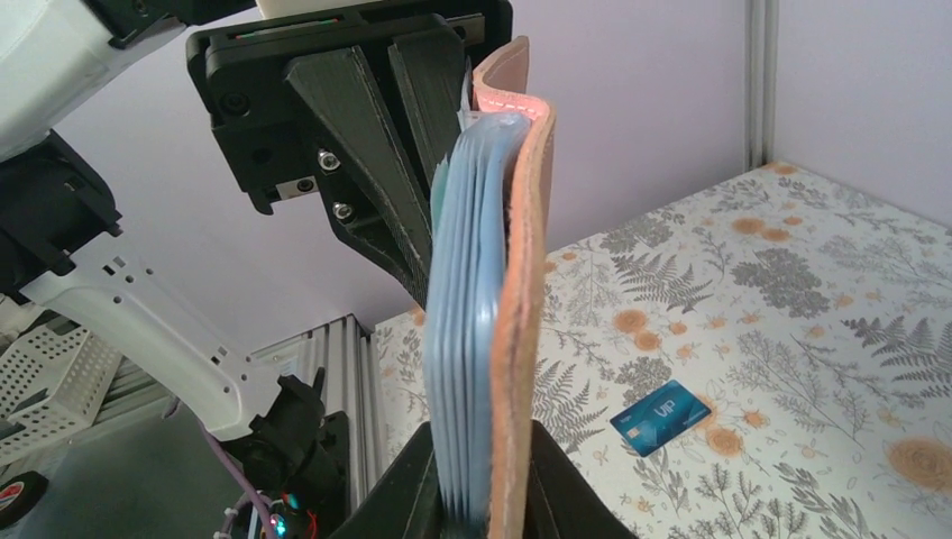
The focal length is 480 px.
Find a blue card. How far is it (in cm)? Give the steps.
Position in the image: (669, 410)
Edge pixels: (625, 440), (692, 395)
Size in the image = √((692 − 625)² + (440 − 395)²) = 81 px
Actual size ≈ 8.5 cm
Distance = focal length × actual size ÷ size in the image = 480 × 8.5 ÷ 81 = 50.4 cm
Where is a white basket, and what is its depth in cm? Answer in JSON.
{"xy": [54, 404], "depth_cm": 72.9}
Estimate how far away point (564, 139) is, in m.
0.719
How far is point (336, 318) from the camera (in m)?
0.793
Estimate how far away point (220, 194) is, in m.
0.648
